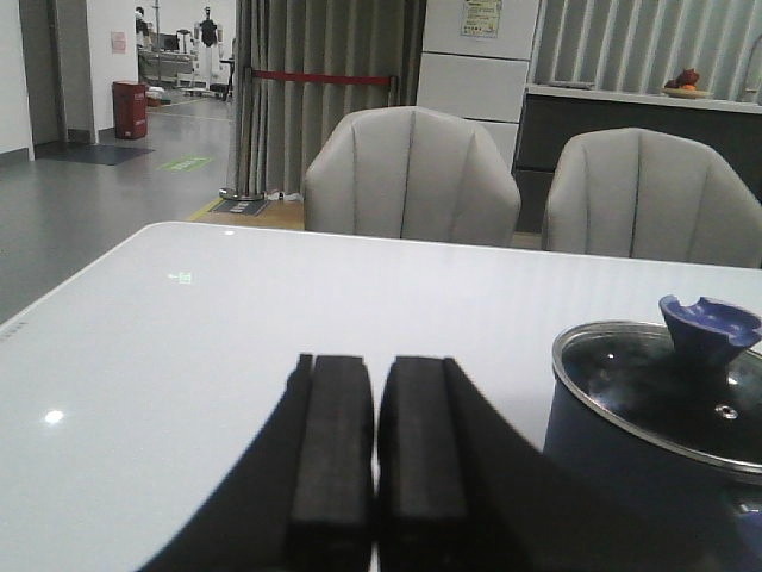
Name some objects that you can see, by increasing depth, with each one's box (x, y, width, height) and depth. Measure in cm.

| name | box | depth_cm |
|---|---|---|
| beige chair | [543, 129, 219, 138] | 135.3 |
| beige chair | [305, 107, 215, 140] | 137.2 |

